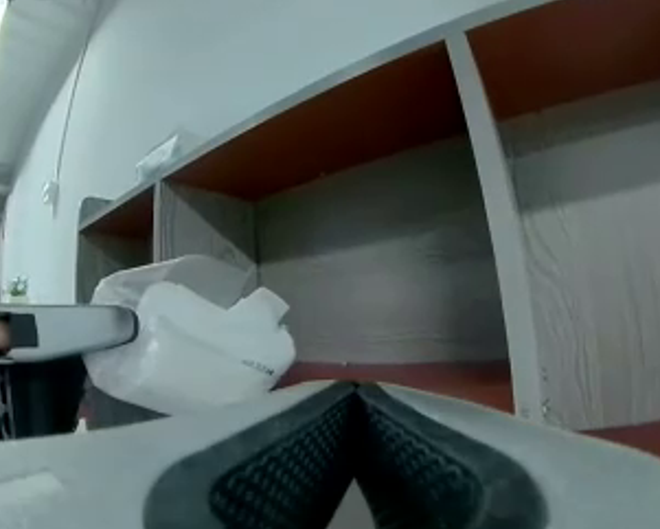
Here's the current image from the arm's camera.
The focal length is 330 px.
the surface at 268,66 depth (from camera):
16.6 in
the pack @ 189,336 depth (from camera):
8.0 in
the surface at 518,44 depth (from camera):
6.0 in
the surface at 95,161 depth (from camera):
34.0 in
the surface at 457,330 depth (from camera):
10.8 in
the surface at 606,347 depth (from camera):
8.0 in
